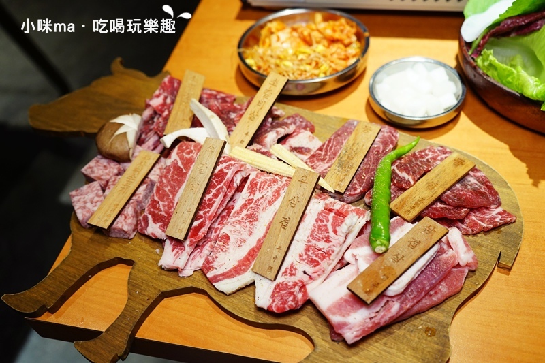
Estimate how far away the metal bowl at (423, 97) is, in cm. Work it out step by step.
Endpoints: (369, 92), (465, 92)
Actual span ≈ 11.6 cm
Span in the image = 465 − 369 = 96 px
Focal length ≈ 500 px
Distance = focal length × actual span ÷ span in the image = 500 × 11.6 ÷ 96 = 60.4 cm
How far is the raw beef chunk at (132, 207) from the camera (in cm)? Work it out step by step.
Endpoints: (147, 176), (123, 238)
Actual span ≈ 7.1 cm
Span in the image = √((147 − 123)² + (238 − 176)²) = 66 px
Distance = focal length × actual span ÷ span in the image = 500 × 7.1 ÷ 66 = 53.8 cm
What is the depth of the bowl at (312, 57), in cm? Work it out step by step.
Endpoints: (238, 52), (368, 52)
Actual span ≈ 17.6 cm
Span in the image = 368 − 238 = 130 px
Distance = focal length × actual span ÷ span in the image = 500 × 17.6 ÷ 130 = 67.7 cm
